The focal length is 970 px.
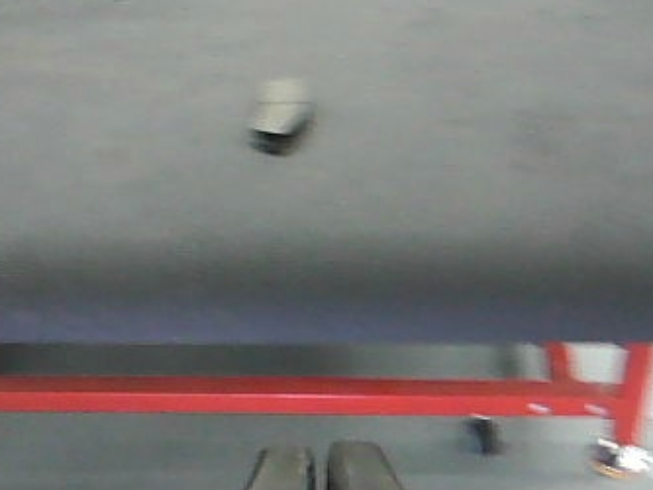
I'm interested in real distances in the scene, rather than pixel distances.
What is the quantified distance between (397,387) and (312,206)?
0.90m

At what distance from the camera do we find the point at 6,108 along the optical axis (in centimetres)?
80.0

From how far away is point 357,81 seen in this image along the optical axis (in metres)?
0.81

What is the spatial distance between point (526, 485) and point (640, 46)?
0.90 m

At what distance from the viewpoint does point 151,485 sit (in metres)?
1.54

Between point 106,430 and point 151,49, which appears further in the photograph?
point 106,430

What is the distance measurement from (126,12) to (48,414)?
0.94 metres

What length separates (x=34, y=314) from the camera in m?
0.63

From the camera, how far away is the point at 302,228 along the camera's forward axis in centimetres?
63.0

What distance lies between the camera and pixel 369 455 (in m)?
0.11

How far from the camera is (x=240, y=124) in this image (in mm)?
754

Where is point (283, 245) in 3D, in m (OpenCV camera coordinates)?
(-0.028, 0.001, 0.620)

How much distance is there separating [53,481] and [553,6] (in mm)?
1089

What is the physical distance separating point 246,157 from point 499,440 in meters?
1.05

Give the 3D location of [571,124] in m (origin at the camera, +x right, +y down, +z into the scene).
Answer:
(0.182, -0.090, 0.726)

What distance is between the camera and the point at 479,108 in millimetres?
756

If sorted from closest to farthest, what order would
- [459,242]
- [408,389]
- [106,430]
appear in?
[459,242] → [408,389] → [106,430]

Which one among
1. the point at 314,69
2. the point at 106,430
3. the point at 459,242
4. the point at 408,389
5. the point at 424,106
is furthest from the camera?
the point at 106,430

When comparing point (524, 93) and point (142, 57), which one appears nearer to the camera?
point (524, 93)

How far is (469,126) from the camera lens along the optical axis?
2.399ft

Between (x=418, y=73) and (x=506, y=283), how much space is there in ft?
0.91

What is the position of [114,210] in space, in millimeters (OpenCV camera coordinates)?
(-144, -23, 659)

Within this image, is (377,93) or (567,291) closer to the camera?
(567,291)
